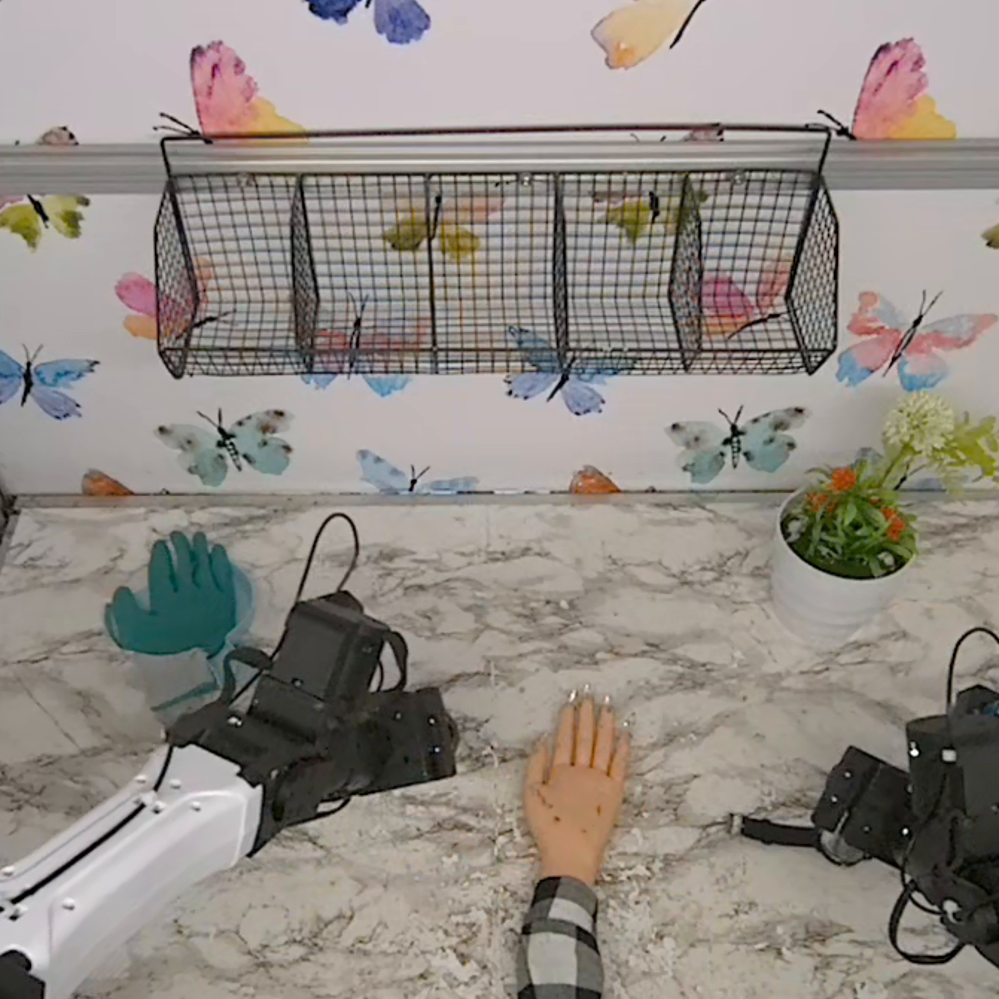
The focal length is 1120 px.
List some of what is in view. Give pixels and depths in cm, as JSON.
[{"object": "potted plant white pot", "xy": [847, 533], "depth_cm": 99.8}, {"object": "green rubber glove", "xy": [197, 599], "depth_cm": 113.9}]
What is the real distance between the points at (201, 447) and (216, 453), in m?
0.019
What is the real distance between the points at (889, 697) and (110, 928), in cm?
79.0
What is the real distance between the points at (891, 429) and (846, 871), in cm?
40.3
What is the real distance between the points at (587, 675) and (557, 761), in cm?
11.8
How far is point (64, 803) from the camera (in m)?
1.001
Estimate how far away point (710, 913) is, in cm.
93.6
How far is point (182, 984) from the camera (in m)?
0.899
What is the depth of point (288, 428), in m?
1.210
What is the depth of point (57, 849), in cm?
52.0
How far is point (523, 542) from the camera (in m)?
1.202
